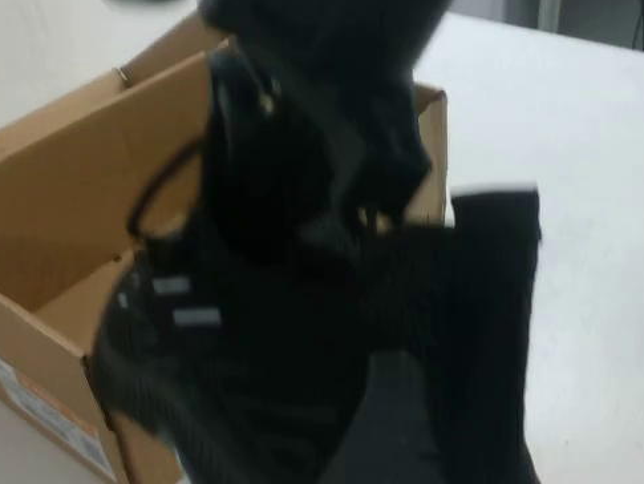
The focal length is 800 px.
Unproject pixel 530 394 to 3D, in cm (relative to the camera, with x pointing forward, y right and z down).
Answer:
(50.5, 13.0, 9.5)

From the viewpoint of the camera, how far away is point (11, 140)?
29.81 inches

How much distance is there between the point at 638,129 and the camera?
28.97 inches

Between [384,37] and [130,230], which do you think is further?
[130,230]

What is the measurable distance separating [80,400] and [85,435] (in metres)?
0.040

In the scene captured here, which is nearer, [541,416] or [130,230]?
[541,416]

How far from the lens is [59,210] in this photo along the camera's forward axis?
59.8 cm

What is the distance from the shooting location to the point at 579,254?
23.89 inches

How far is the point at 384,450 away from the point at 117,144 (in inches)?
22.49

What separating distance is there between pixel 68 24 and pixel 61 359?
0.516 m

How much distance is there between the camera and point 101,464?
1.498ft

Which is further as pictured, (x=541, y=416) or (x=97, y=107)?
(x=97, y=107)

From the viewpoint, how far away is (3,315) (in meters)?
0.431

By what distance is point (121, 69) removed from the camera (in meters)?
0.826

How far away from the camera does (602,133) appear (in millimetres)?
737

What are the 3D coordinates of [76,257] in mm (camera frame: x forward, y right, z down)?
(625, -190, 12)

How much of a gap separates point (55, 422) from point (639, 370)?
0.359m
